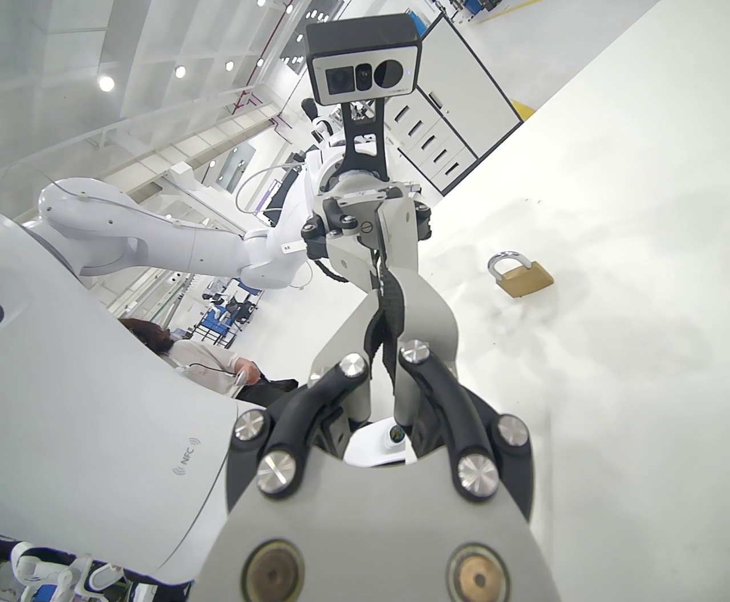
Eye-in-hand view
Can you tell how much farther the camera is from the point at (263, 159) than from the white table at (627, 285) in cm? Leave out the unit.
522
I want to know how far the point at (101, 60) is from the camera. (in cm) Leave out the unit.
268
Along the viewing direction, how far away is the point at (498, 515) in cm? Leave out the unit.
5
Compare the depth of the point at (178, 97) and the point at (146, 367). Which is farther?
point at (178, 97)
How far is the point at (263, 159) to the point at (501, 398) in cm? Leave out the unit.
621
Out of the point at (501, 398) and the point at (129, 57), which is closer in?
point at (501, 398)
